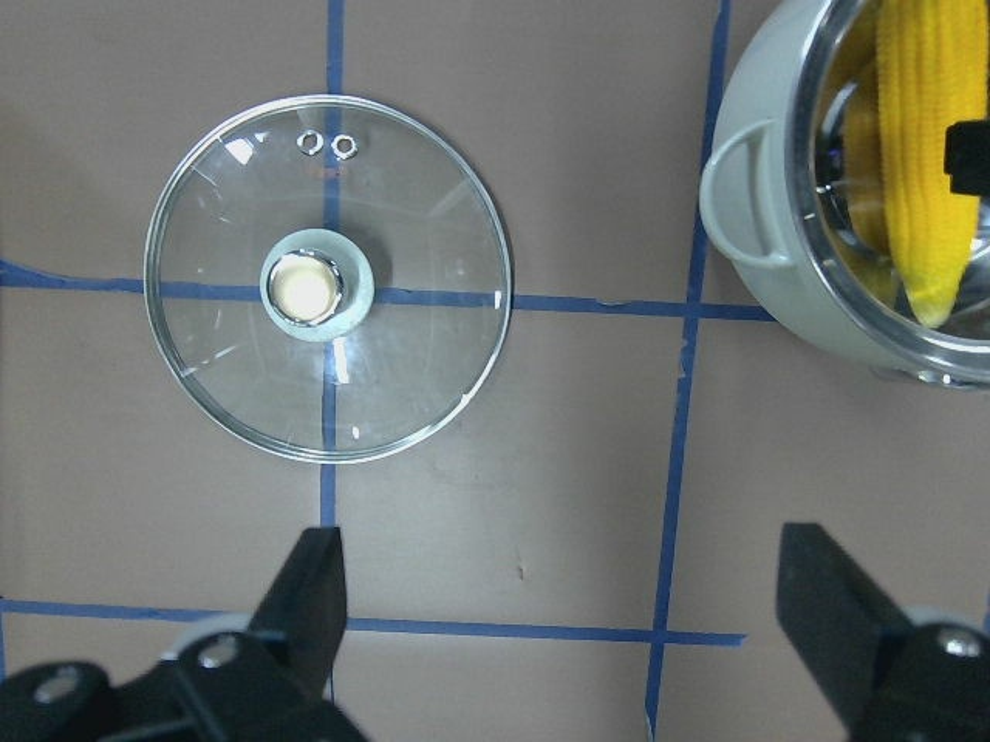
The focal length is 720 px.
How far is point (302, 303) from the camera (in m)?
0.414
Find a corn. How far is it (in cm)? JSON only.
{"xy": [930, 39], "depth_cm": 35.5}
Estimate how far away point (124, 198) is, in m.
0.468
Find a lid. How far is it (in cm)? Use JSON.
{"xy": [328, 277], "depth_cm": 41.4}
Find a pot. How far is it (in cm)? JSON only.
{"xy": [775, 209], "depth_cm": 34.6}
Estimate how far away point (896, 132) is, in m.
0.379
